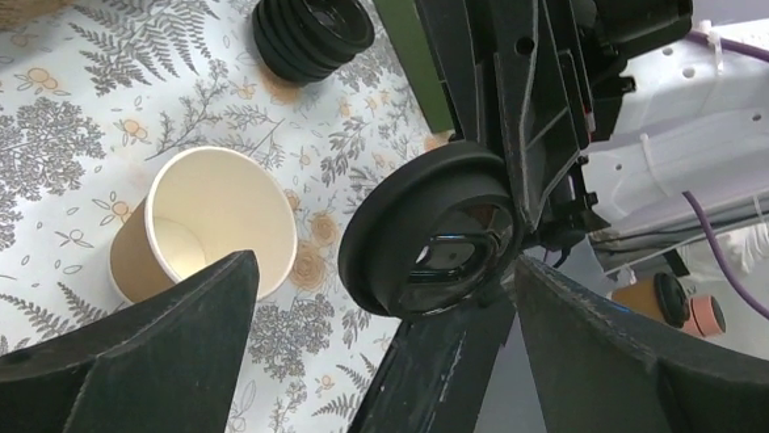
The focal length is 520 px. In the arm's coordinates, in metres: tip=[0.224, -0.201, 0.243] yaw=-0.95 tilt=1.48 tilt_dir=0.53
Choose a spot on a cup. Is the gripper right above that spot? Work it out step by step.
Cup: pixel (213, 204)
Going straight down, the gripper lands at: (102, 384)
Offset right in the picture ≈ 0.020 m
Offset up in the picture ≈ 0.106 m
Picture right, in the arm's axes = (cos(yaw), sin(yaw)) = (cos(-0.95), sin(-0.95)) = (0.582, -0.813)
Picture up, in the arm's axes = (-sin(yaw), cos(yaw)) = (0.813, 0.582)
Move = offset right * picture right + offset up * picture up = 0.020 * (0.582, -0.813) + 0.106 * (0.813, 0.582) = (0.098, 0.045) m
Goal = tip + move = (0.224, -0.201) + (0.098, 0.045) = (0.322, -0.156) m
Distance to move = sqrt(0.098^2 + 0.045^2) = 0.108 m
Lined up (within 0.02 m)? 0.108 >= 0.02, so no
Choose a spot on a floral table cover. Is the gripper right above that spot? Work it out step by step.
Floral table cover: pixel (143, 72)
Going straight down, the gripper lands at: (102, 384)
Offset right in the picture ≈ -0.036 m, ignoring height (the point only appears right of the landing spot because of the viewpoint)
Offset up in the picture ≈ 0.211 m
Picture right, in the arm's axes = (cos(yaw), sin(yaw)) = (cos(-0.95), sin(-0.95)) = (0.582, -0.813)
Picture up, in the arm's axes = (-sin(yaw), cos(yaw)) = (0.813, 0.582)
Move = offset right * picture right + offset up * picture up = -0.036 * (0.582, -0.813) + 0.211 * (0.813, 0.582) = (0.151, 0.152) m
Goal = tip + move = (0.224, -0.201) + (0.151, 0.152) = (0.375, -0.049) m
Distance to move = sqrt(0.151^2 + 0.152^2) = 0.214 m
Lined up (within 0.02 m)? 0.214 >= 0.02, so no
